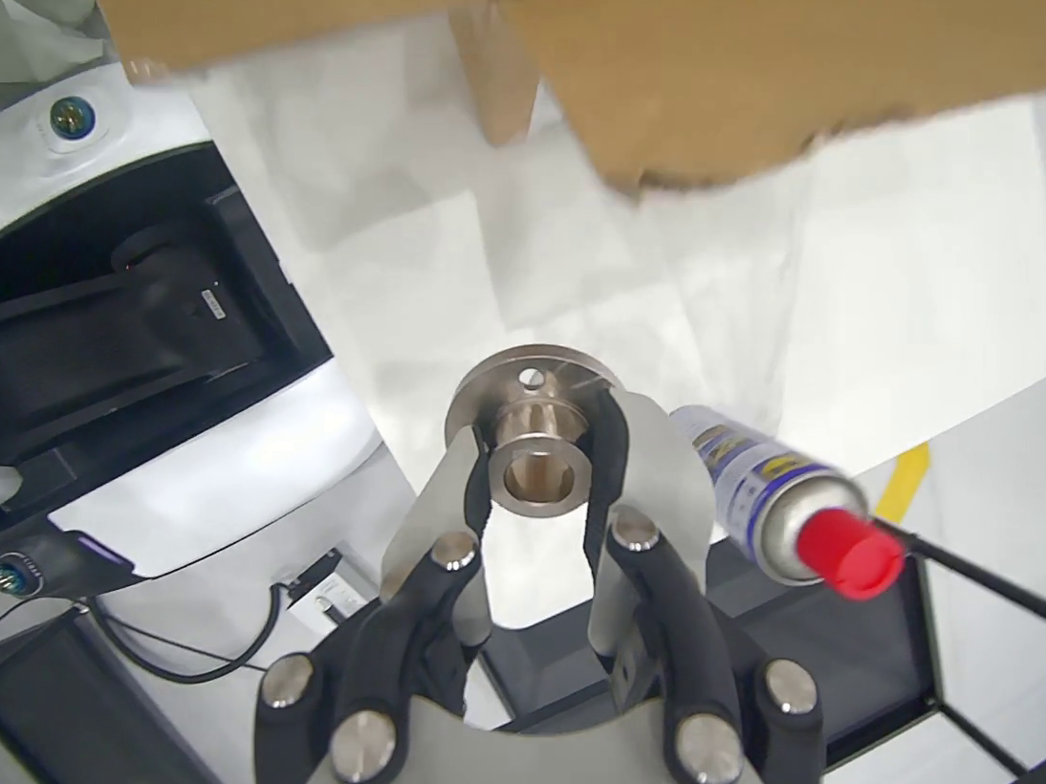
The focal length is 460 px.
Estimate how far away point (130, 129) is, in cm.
45.3
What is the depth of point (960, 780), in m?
1.460
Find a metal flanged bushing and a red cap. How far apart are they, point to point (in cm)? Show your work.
Metal flanged bushing: at (529, 400), depth ~ 12.5 cm
Red cap: at (857, 557), depth ~ 19.1 cm
Gap across the image ~ 15.1 cm
Depth gap = 19.1 - 12.5 = 6.6 cm
Total distance = sqrt(gap across the image**2 + depth gap**2) = sqrt(15.1**2 + 6.6**2) = 16.5 cm
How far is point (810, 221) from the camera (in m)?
0.343
